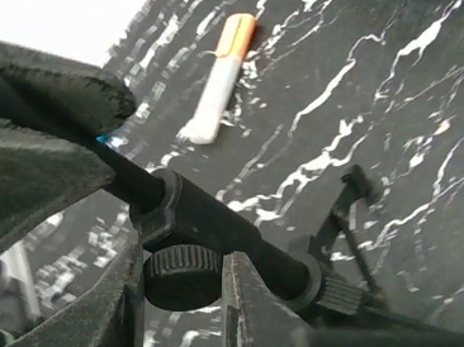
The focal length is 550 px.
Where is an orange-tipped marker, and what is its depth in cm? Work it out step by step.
Position in the image: (200, 129)
Endpoints: (194, 142), (247, 14)
Size in pixels = √((247 - 194)² + (142 - 14)²) = 139 px
Physical size ≈ 11.7 cm
Depth = focal length · physical size / size in pixels = 550 · 11.7 / 139 = 46.3 cm
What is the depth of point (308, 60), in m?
0.390
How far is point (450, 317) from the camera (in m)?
0.243
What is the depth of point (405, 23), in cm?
34.4
